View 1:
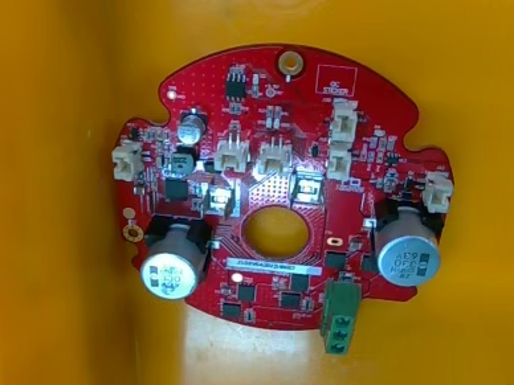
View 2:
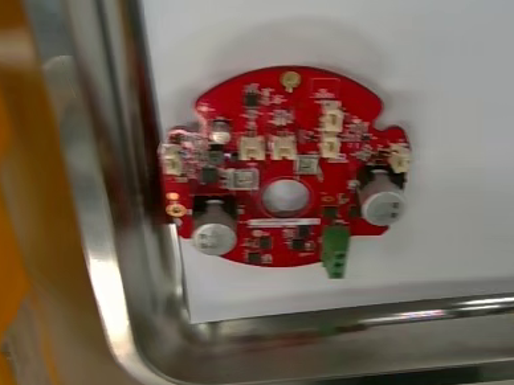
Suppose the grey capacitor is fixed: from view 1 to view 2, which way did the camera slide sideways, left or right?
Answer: right
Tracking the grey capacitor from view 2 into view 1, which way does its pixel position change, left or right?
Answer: right
